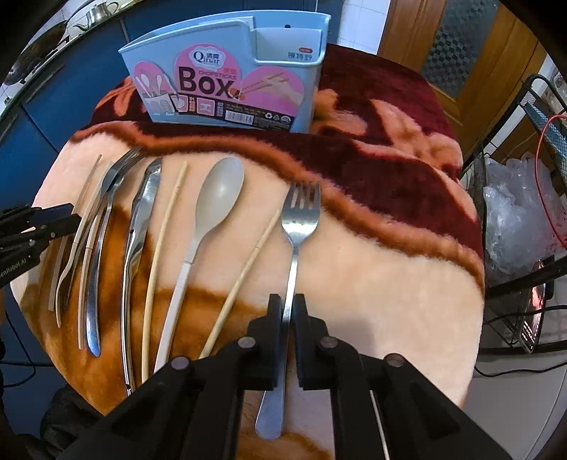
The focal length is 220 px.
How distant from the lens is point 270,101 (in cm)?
14.7

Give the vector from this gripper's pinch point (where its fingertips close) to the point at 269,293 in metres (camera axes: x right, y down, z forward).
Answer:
(-0.010, -0.008, -0.004)

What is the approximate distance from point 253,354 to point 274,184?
114 mm

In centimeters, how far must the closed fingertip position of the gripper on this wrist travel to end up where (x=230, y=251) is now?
4.8

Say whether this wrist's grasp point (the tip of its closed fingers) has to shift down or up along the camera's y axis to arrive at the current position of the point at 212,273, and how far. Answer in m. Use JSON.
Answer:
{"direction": "up", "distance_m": 0.019}

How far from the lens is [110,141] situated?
17.4cm

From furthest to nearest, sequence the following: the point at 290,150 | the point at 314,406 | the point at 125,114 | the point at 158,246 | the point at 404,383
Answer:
the point at 125,114 → the point at 290,150 → the point at 158,246 → the point at 314,406 → the point at 404,383

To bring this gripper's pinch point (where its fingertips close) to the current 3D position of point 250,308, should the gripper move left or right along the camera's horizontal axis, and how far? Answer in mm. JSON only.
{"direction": "left", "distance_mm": 21}

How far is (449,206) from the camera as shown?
0.487 ft

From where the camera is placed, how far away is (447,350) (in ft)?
0.363

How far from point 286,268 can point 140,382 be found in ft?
0.427

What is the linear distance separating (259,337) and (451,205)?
186 millimetres

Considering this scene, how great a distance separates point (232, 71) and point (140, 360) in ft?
0.707

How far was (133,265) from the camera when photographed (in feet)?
0.412

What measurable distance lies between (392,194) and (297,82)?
0.111 metres

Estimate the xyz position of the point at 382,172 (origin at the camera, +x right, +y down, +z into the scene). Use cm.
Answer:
(7.9, -5.9, 15.5)

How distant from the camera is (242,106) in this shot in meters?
0.153

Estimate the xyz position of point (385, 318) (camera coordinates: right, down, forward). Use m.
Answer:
(0.063, 0.046, 0.121)

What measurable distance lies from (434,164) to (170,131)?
0.905 feet

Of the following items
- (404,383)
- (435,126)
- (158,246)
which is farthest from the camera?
(435,126)

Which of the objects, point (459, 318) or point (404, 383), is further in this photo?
point (459, 318)

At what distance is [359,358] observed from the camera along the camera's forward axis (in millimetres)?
65

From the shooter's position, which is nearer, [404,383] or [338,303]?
[404,383]

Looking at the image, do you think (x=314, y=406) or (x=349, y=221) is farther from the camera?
(x=349, y=221)

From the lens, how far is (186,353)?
0.111 metres

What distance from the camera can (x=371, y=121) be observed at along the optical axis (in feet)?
0.622

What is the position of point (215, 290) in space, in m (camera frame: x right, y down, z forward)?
(-0.042, 0.027, 0.125)
